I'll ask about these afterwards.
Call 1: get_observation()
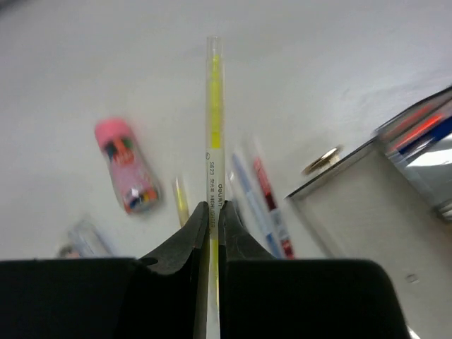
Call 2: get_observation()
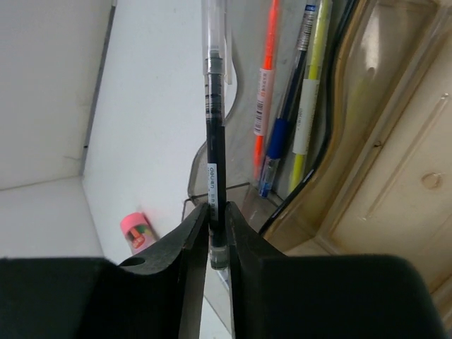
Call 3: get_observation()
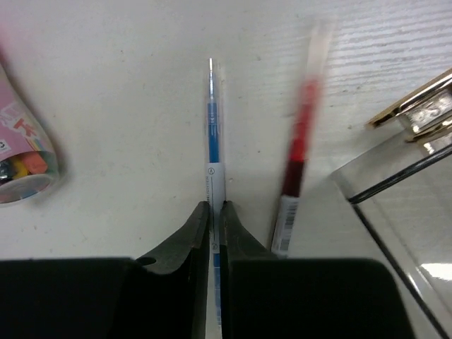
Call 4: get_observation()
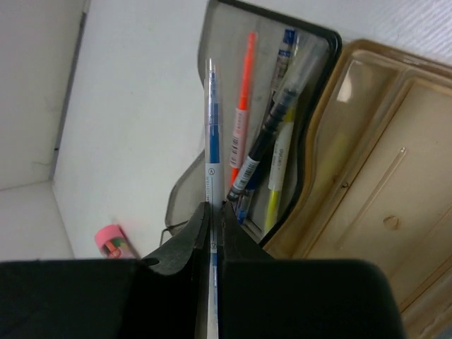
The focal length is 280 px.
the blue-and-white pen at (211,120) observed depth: 14.7 cm
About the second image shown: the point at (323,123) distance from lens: 18.1 cm
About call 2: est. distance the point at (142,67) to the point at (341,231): 33.0 cm
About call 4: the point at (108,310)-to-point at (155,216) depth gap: 33.7 cm
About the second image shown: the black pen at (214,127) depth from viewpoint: 12.9 cm
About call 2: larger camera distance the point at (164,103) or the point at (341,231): the point at (164,103)
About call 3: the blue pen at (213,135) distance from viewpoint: 14.9 cm
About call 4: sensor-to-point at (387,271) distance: 16.0 cm
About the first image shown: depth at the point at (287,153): 28.5 cm
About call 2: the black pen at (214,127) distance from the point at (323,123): 8.6 cm
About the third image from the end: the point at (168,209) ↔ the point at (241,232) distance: 31.5 cm
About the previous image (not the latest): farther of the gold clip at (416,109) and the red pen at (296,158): the red pen
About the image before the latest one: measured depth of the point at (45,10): 17.3 cm
